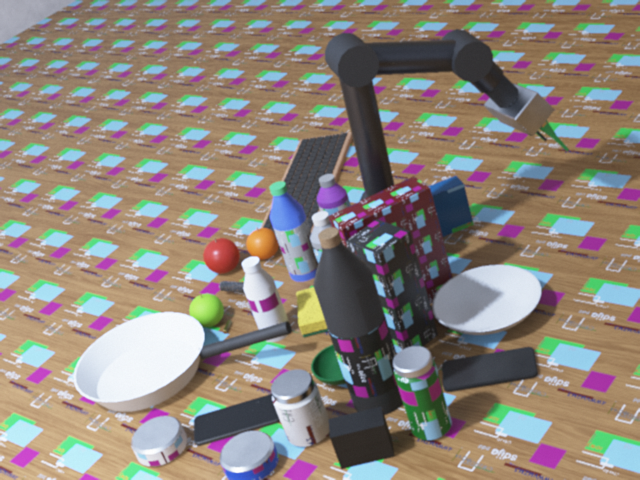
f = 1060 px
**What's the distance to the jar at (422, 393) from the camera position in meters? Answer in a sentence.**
The jar at (422, 393) appears at a camera distance of 1.49 meters.

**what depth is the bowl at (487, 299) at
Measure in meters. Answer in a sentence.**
The z-distance from the camera to the bowl at (487, 299) is 1.78 meters.

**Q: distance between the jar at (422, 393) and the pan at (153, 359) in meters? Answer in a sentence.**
The segment joining the jar at (422, 393) and the pan at (153, 359) has a length of 0.61 meters.

